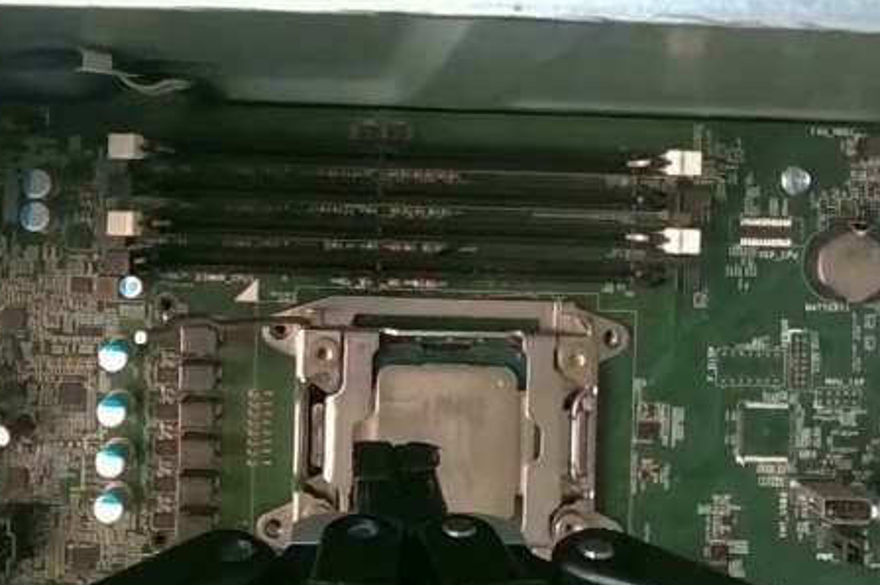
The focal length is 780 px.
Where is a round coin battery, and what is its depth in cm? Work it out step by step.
Location: (849, 264)
Endpoints: (847, 222), (847, 303)
Span in pixels = 303 - 222 = 81 px
Actual span ≈ 2.2 cm
Distance = focal length · actual span / span in pixels = 780 · 2.2 / 81 = 21.2 cm
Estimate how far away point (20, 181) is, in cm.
21.9
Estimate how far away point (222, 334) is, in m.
0.22
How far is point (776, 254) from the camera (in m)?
0.22
